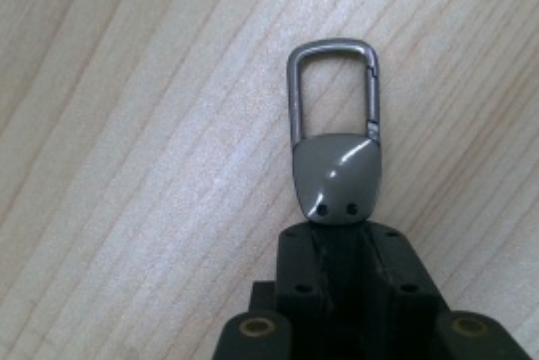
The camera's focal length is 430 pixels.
the little metal clip aperture needed = 20 mm
the little metal clip observed depth = 84 mm
